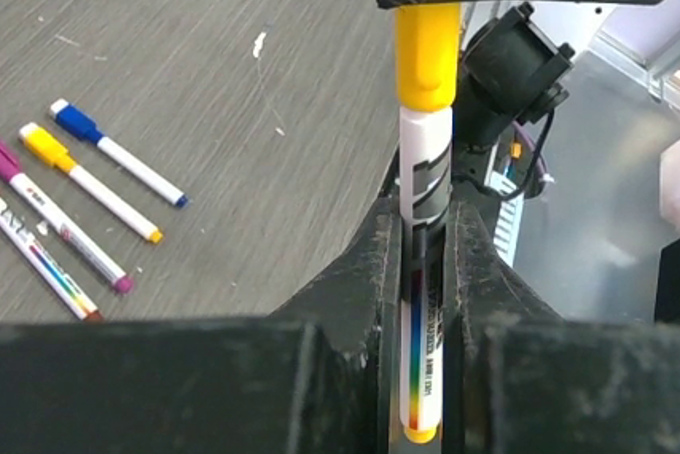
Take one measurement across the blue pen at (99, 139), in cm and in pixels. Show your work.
True span ≈ 11.1 cm
Edge pixels: (52, 105), (186, 201)
Span in pixels = √((186 − 52)² + (201 − 105)²) = 165 px
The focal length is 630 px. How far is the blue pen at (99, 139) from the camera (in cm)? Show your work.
Depth = focal length × true span ÷ span in pixels = 630 × 11.1 ÷ 165 = 42.4 cm
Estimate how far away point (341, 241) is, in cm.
48.7
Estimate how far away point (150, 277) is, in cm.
40.2
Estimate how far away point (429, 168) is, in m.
0.122
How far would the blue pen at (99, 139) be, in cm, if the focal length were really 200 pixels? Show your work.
Depth = focal length × true span ÷ span in pixels = 200 × 11.1 ÷ 165 = 13.5 cm
